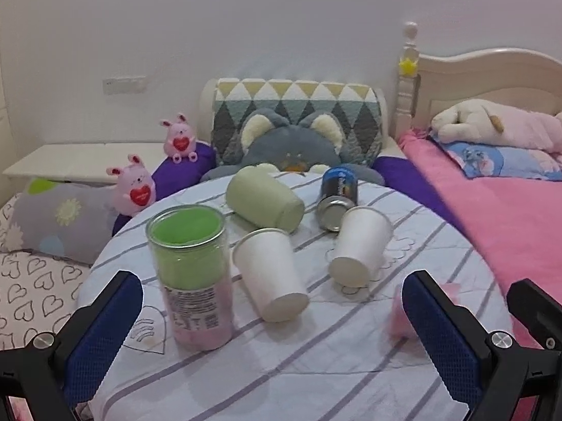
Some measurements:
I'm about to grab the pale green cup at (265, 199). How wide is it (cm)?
Around 7.2 centimetres.

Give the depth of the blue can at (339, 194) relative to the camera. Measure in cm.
Around 44.6 centimetres.

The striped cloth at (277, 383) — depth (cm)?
Around 24.5 centimetres.

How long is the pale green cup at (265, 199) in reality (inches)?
Around 4.7 inches.

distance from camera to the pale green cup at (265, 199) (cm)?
Around 44.6 centimetres.

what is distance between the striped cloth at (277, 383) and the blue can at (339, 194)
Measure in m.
Around 0.276 metres.

